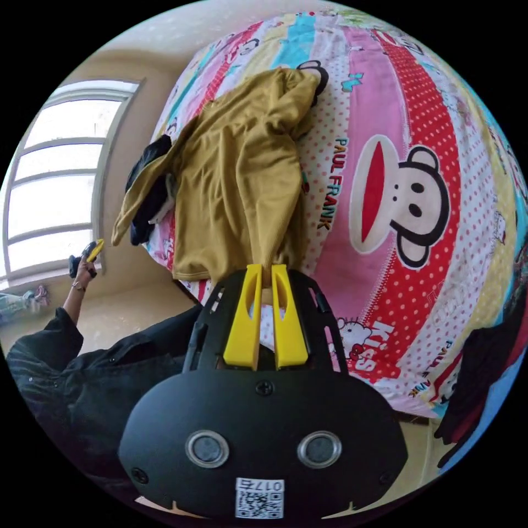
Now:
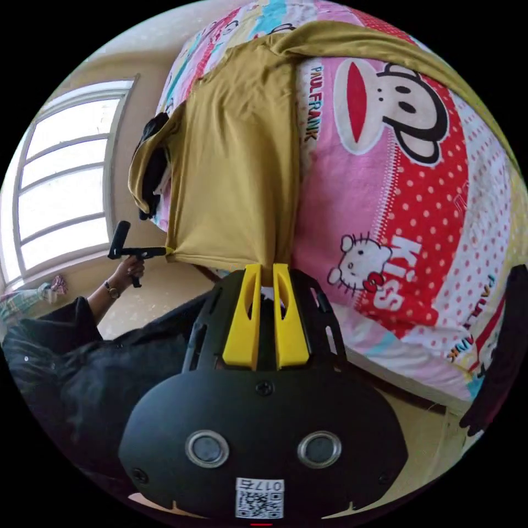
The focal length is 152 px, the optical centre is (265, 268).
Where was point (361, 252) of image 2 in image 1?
[349, 330]
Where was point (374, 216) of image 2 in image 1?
[363, 306]
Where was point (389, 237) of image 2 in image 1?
[372, 322]
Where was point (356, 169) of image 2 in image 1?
[357, 267]
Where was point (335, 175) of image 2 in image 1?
[339, 270]
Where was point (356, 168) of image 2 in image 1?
[357, 266]
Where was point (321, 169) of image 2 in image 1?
[328, 261]
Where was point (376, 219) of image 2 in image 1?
[364, 309]
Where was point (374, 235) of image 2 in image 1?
[361, 319]
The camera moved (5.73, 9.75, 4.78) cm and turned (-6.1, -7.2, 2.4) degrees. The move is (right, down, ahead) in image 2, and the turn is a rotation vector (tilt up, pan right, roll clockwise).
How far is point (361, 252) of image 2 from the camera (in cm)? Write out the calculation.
Same point in image 1: (349, 330)
Lens distortion: too large to triangulate
Depth by eye ≈ 17.2 cm
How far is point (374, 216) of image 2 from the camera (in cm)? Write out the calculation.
Same point in image 1: (363, 306)
Lens distortion: too large to triangulate
Depth by eye ≈ 15.4 cm
